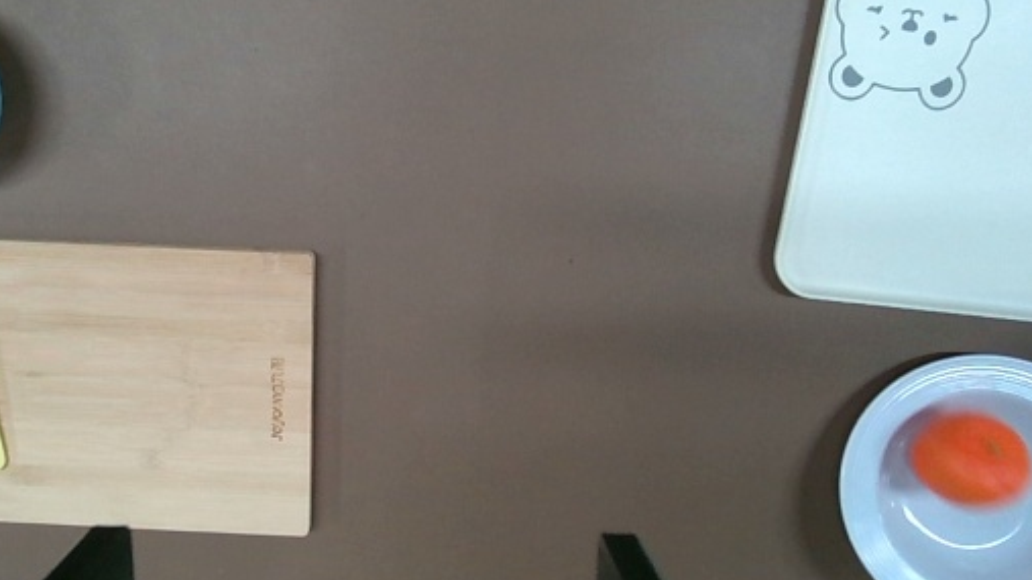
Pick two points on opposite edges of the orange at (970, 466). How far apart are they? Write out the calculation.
True size ~ 7.0 cm
Edges: (970, 414), (970, 503)
Apparent size = 503 - 414 = 89 px
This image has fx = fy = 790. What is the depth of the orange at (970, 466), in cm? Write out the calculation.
Distance = focal length * true size / apparent size = 790 * 7.0 / 89 = 62.1 cm
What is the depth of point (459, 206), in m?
0.61
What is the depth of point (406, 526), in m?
0.67
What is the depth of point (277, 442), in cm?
64.0
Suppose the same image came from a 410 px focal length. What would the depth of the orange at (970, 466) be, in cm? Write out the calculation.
Distance = focal length * true size / apparent size = 410 * 7.0 / 89 = 32.2 cm
